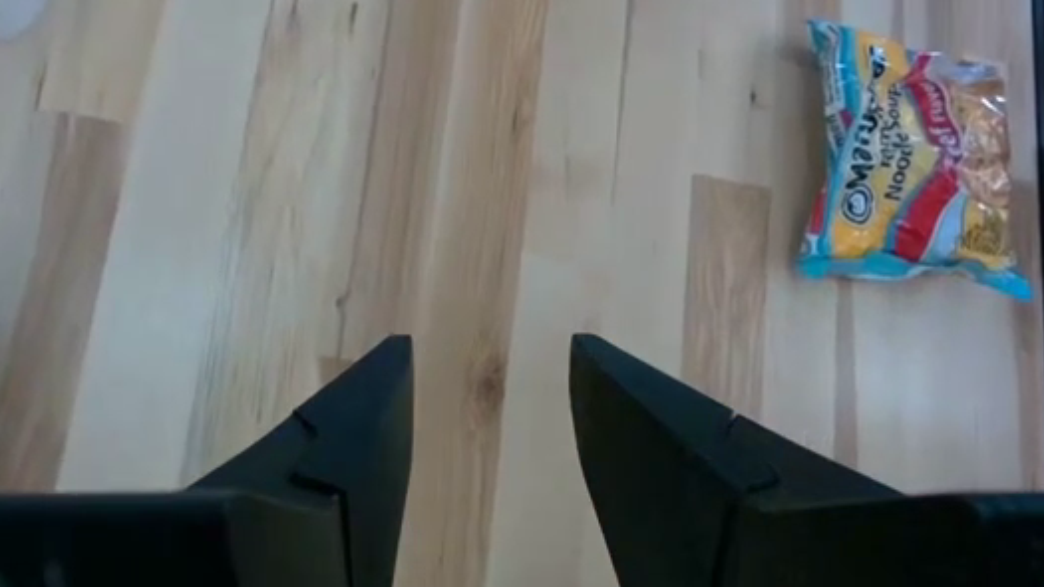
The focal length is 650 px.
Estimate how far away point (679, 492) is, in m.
0.07
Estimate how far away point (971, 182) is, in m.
0.32
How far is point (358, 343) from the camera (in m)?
0.28
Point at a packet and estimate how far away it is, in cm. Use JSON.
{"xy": [909, 217], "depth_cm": 32.0}
